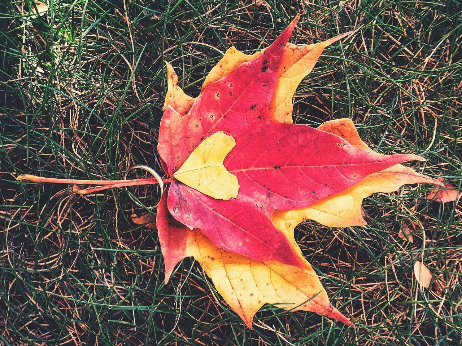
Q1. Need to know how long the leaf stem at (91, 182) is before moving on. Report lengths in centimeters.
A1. Roughly 6.4cm at its longest.

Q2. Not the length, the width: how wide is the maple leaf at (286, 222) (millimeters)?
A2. Maybe 118mm.

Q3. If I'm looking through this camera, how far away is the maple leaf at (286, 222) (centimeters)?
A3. Approximately 20.2cm.

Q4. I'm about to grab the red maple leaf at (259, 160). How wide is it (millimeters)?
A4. Approximately 96mm.

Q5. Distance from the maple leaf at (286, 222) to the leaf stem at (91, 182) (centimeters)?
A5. Approximately 8.2cm.

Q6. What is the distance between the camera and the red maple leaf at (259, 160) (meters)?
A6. Around 0.197m.

